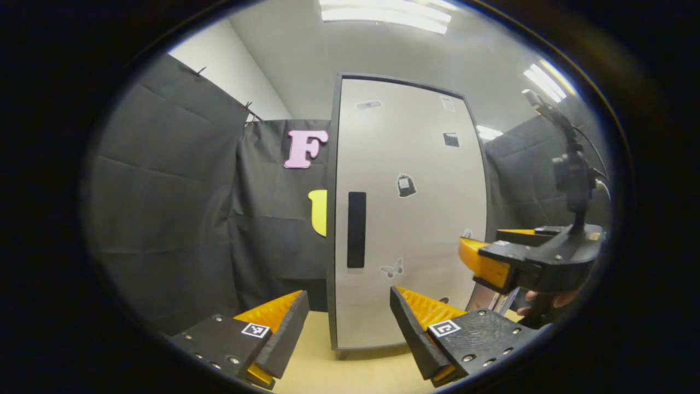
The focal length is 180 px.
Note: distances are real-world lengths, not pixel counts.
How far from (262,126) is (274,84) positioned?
1771 mm

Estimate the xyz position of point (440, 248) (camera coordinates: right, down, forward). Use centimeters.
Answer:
(20.4, 12.0, 33.6)

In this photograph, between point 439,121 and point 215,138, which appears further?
point 215,138

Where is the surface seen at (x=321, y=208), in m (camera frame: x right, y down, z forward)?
(-0.169, 0.055, 1.085)

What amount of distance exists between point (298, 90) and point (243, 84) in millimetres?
1066

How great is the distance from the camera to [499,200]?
36.63 inches

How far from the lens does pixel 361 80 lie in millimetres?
356

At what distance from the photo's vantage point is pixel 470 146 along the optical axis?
1.131 feet

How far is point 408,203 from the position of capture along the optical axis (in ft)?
1.120

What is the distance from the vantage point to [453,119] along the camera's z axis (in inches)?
13.82

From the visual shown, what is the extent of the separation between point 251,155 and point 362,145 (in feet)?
3.529

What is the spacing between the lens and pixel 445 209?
1.125 ft

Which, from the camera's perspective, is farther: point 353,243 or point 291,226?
point 291,226

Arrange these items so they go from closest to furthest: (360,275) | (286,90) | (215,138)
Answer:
(360,275)
(215,138)
(286,90)

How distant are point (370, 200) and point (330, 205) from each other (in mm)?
78

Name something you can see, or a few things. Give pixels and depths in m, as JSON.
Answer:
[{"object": "cabinet door", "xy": [415, 219], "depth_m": 0.340}, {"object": "handle", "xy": [356, 230], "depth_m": 0.332}]

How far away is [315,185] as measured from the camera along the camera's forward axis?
1.133 metres

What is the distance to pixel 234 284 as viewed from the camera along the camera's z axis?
2.773 ft
